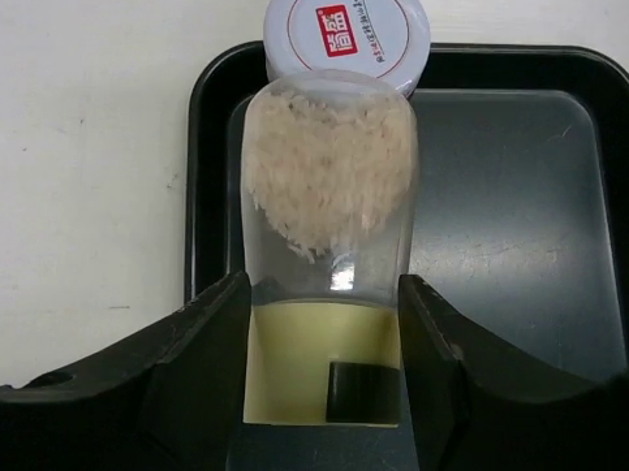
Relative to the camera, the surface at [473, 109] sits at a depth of 282 millimeters.
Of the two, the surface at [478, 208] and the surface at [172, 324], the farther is the surface at [478, 208].
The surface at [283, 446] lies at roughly 247 millimeters from the camera.
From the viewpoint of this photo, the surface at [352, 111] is 145 millimeters away.
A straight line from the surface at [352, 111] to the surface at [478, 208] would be 151 millimeters long.
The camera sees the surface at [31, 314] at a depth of 255 millimeters.
